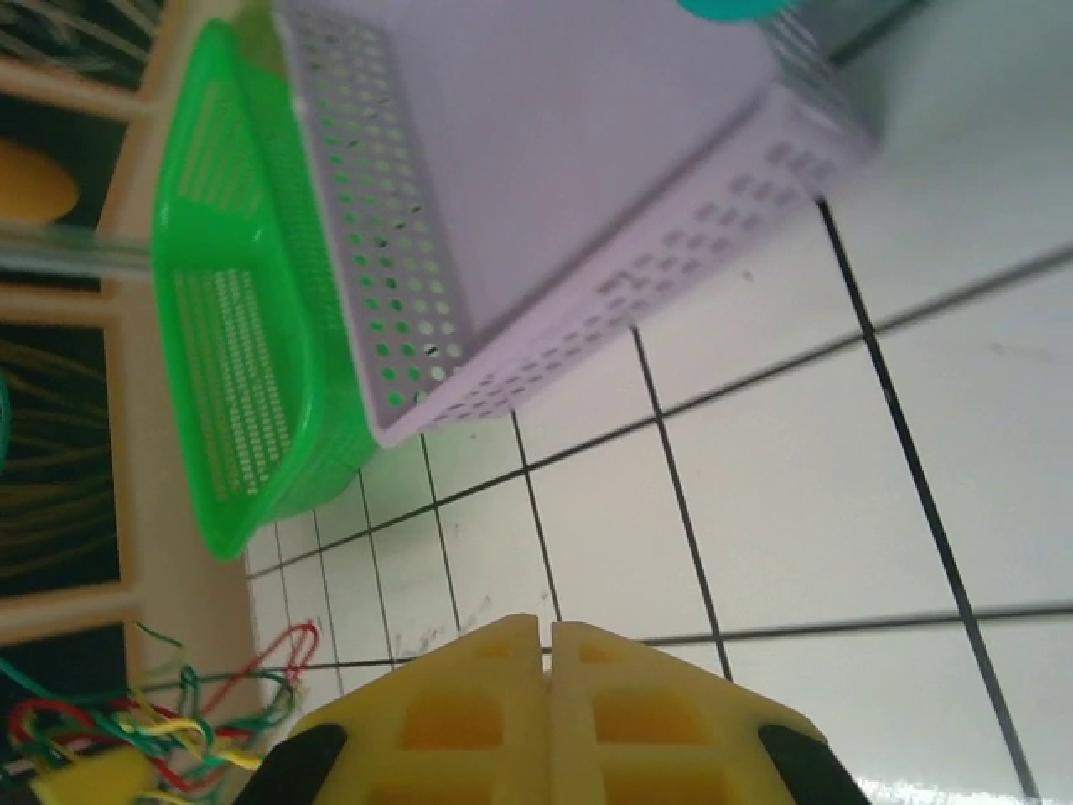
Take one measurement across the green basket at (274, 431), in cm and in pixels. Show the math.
Actual span ≈ 37.3 cm
Edge pixels: (187, 74), (294, 514)
Span in pixels = √((294 − 187)² + (514 − 74)²) = 453 px
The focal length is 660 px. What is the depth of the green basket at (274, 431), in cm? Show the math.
Distance = focal length × actual span / span in pixels = 660 × 37.3 / 453 = 54.3 cm
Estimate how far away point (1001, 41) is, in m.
0.205
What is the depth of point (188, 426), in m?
0.565
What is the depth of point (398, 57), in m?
0.467
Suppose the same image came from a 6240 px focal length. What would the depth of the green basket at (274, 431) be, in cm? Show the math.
Distance = focal length × actual span / span in pixels = 6240 × 37.3 / 453 = 513.8 cm
